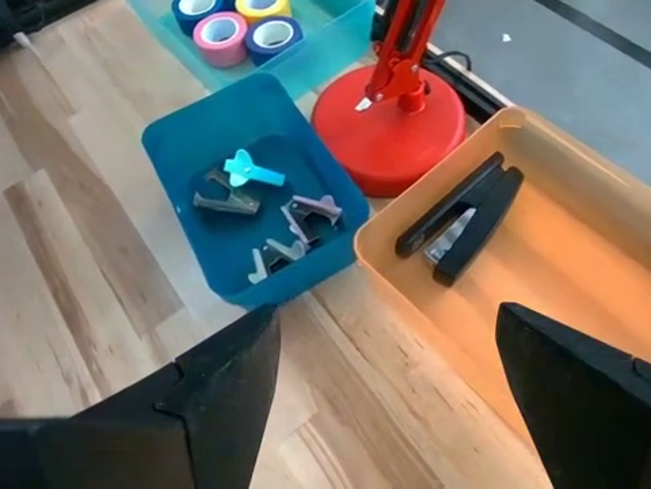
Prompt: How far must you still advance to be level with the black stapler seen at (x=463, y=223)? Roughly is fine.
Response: Around 24 centimetres

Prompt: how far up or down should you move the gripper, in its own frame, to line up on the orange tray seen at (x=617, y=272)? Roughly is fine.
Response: Down by 9 centimetres

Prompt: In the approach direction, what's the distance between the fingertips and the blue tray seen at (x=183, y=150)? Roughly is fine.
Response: Around 31 centimetres

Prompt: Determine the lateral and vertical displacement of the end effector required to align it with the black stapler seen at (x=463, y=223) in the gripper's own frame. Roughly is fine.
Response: Right by 8 centimetres, then down by 5 centimetres

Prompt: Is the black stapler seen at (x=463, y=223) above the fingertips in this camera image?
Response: Yes

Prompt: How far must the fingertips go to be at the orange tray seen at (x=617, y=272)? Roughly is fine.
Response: Around 31 centimetres

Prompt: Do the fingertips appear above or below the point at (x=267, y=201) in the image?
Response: Below

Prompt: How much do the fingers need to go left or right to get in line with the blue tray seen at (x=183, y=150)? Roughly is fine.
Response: Left by 17 centimetres

